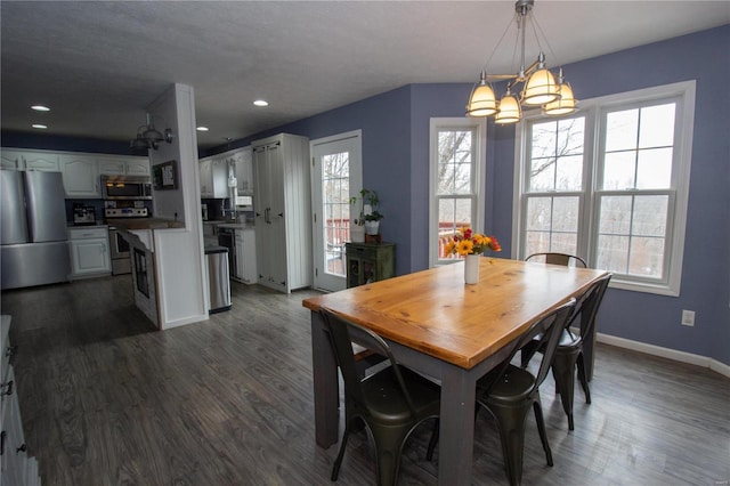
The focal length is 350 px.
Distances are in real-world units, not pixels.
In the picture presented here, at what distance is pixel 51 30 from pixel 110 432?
267 cm

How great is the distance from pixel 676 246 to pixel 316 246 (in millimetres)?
3892

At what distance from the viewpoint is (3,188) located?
5043mm

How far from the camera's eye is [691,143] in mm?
2621

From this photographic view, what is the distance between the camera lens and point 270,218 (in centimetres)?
514

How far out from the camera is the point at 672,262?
2.78 m

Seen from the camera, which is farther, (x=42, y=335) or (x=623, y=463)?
(x=42, y=335)

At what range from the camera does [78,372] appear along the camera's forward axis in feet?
9.00

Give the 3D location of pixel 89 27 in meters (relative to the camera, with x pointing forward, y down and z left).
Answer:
(2.40, -1.47, 1.88)

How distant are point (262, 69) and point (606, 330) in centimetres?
385

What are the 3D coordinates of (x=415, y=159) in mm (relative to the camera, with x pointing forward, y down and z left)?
(3693, -879, -532)

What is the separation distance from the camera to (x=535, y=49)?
290 cm

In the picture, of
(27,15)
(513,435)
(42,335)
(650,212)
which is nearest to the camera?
(513,435)

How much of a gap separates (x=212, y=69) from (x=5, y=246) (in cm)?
467

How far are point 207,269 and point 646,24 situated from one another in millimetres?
4441

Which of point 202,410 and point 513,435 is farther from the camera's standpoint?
point 202,410

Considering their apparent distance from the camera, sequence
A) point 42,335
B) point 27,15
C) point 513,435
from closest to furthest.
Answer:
point 513,435, point 27,15, point 42,335

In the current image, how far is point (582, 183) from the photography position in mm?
3225

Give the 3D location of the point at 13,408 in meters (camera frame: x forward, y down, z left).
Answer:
(1.34, 0.63, 1.34)

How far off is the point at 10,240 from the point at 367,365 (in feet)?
20.0

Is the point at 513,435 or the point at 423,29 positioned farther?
the point at 423,29

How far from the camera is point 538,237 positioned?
11.7 ft

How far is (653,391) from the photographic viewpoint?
2340 mm
